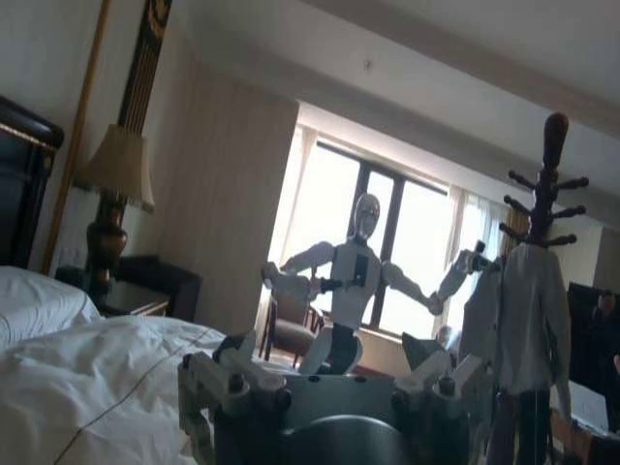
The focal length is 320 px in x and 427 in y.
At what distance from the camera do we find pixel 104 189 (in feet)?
5.86

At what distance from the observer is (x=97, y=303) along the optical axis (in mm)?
1646

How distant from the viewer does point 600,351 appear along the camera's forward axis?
315.3cm

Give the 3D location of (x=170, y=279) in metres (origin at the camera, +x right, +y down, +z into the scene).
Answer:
(-1.244, 0.283, 2.687)

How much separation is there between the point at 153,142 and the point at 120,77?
2.249ft

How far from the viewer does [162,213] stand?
3.22 meters

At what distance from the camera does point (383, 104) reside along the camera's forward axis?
355.4 centimetres

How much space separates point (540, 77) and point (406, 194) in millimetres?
2437

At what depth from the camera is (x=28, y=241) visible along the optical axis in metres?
1.50

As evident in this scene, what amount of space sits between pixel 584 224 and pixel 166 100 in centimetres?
519.2

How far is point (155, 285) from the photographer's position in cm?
244.2

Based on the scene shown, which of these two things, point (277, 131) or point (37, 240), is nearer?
point (37, 240)

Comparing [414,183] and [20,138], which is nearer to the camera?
[20,138]

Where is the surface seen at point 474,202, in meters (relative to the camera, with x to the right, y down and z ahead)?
(2.468, -0.378, 4.874)

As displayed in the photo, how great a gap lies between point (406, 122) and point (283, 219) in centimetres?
191.6

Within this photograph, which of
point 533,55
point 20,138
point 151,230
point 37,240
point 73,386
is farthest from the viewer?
point 151,230

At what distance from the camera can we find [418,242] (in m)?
4.96

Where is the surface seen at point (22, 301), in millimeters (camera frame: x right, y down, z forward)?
(-1024, 175, 1093)

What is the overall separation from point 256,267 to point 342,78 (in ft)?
5.87

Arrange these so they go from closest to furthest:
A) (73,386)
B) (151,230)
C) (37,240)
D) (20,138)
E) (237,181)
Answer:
(73,386) < (20,138) < (37,240) < (151,230) < (237,181)

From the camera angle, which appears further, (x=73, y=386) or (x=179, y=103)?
(x=179, y=103)

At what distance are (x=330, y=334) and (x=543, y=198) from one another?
1.19 metres

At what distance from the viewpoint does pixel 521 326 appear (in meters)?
1.34
